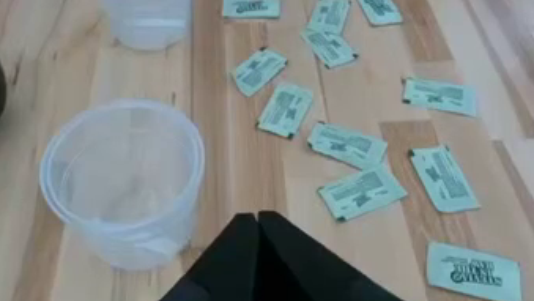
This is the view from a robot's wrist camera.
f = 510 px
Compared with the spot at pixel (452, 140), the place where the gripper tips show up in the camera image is lower.
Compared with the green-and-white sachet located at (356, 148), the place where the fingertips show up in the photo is lower.
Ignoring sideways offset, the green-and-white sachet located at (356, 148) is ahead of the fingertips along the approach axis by 30.7 cm.
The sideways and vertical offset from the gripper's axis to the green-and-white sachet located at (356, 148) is 10.9 cm to the right and 9.3 cm down.
